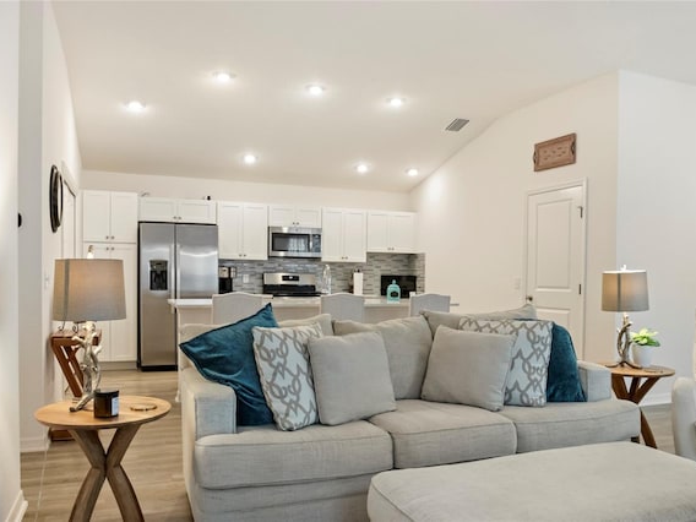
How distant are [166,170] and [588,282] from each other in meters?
5.23

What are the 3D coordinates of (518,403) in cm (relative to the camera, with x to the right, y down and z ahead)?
(91, 76, 286)

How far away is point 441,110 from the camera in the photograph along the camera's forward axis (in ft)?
19.1

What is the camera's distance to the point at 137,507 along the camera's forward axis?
233 cm

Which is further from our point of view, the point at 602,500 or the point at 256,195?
the point at 256,195

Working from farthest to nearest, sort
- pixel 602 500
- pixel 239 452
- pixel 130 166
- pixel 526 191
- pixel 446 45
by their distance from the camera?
pixel 130 166 > pixel 526 191 > pixel 446 45 > pixel 239 452 > pixel 602 500

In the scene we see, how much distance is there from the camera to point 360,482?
236cm

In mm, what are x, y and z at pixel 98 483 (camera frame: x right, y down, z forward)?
(-1035, 924, 2275)

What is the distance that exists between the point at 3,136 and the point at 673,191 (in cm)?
512

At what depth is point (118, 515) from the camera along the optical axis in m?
2.62

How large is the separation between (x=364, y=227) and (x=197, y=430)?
18.8ft

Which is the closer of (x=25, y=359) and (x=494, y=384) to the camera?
(x=494, y=384)

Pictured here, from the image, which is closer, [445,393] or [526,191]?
[445,393]

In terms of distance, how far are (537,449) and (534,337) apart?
602mm

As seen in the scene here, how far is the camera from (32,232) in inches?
145

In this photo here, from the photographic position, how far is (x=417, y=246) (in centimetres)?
809

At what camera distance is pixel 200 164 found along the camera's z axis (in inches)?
273

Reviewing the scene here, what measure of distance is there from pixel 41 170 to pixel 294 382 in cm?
246

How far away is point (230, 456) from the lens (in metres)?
2.19

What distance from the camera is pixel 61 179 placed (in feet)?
14.7

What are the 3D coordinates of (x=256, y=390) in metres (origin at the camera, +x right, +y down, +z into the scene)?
(-0.43, 0.60, 2.54)

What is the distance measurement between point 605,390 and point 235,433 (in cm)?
207

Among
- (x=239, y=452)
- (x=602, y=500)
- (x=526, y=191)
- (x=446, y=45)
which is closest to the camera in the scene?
(x=602, y=500)
